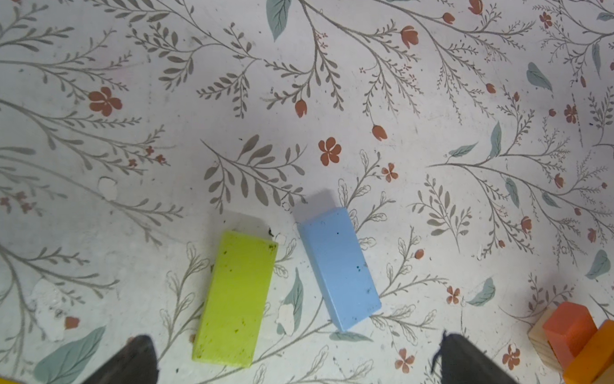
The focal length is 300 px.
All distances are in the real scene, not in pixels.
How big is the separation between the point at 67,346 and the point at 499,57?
339mm

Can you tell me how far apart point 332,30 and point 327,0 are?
2.0cm

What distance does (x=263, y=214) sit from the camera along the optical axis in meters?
0.180

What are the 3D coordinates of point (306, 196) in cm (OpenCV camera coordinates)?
(-0.1, 0.2, 18.8)

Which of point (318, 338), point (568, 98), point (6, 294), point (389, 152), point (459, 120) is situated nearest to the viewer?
point (6, 294)

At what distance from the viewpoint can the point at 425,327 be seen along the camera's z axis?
20.9 centimetres

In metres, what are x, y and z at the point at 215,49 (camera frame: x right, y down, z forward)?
(-0.054, -0.079, 0.175)

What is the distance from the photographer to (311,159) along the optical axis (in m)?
0.190

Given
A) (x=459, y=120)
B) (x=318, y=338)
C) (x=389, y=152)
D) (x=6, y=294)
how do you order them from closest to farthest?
(x=6, y=294) < (x=318, y=338) < (x=389, y=152) < (x=459, y=120)

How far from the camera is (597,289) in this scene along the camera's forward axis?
0.266 metres

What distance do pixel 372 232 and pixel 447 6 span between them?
17.8 cm

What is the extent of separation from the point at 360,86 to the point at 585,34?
0.828ft

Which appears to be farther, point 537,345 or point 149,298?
point 537,345

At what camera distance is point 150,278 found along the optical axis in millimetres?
159

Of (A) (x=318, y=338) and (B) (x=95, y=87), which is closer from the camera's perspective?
(B) (x=95, y=87)

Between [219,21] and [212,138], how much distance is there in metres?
0.067

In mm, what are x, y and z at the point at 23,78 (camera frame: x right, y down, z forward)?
(-140, -52, 145)

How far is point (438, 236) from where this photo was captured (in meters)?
0.217

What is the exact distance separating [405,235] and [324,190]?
0.065 meters

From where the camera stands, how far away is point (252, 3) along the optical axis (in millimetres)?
184

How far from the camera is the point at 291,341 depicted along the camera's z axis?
0.181 m

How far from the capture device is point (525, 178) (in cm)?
24.8
